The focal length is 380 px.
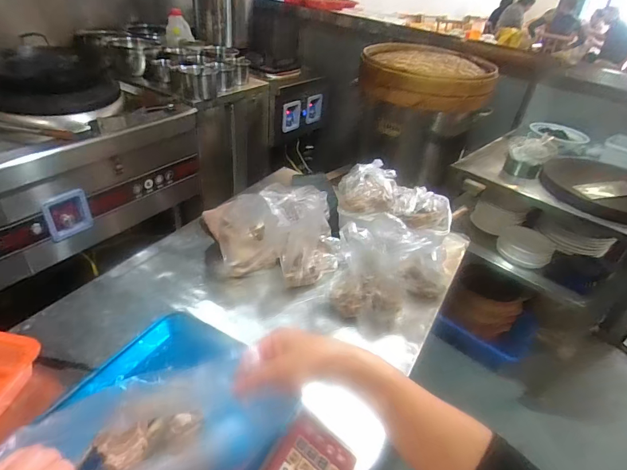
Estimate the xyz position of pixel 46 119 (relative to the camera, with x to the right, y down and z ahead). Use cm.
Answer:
(-105.9, -45.8, 150.2)

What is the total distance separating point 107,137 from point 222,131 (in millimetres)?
685

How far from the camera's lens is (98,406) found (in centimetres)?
38.4

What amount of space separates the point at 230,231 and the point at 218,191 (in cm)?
138.9

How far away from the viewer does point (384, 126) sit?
5.089 ft

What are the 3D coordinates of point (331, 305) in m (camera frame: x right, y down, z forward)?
(0.036, 0.141, 0.760)

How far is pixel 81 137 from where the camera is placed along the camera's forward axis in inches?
51.86

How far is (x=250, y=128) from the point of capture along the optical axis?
2.07 meters

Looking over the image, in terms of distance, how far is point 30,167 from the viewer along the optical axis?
118.8cm

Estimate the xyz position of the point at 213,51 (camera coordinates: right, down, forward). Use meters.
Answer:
(-0.532, -0.978, 2.017)

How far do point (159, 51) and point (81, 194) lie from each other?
0.93 m

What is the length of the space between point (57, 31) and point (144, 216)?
3.042 feet

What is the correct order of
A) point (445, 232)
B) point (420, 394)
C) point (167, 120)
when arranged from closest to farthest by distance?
point (420, 394)
point (445, 232)
point (167, 120)

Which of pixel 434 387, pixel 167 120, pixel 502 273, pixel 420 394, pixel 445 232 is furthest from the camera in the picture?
pixel 434 387

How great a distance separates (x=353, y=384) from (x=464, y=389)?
1.97 metres

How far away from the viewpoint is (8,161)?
45.98 inches

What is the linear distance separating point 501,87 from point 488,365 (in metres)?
1.36

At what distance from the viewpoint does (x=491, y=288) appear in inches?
72.71

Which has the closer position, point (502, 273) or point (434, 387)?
point (502, 273)

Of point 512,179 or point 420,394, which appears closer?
point 420,394

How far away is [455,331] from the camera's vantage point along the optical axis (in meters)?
1.94

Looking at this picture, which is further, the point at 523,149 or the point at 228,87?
the point at 228,87

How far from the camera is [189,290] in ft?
2.53
